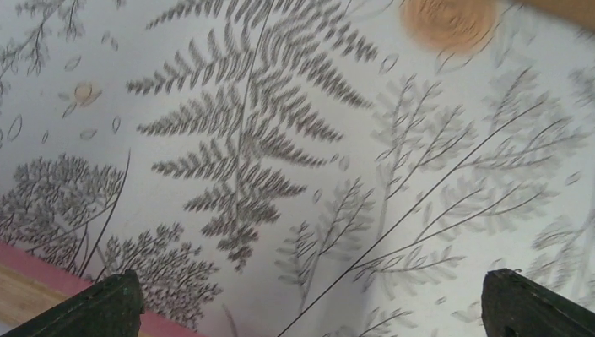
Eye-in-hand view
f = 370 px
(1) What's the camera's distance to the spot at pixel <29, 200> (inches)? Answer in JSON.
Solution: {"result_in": 5.8}
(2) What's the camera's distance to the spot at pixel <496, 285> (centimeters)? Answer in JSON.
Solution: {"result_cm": 8.7}
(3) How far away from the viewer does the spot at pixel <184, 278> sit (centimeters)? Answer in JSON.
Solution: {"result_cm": 14.0}
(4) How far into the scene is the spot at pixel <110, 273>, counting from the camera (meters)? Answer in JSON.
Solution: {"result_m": 0.142}
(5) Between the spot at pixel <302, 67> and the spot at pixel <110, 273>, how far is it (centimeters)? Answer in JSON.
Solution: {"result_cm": 11.1}
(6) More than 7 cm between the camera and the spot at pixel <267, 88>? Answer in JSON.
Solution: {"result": true}
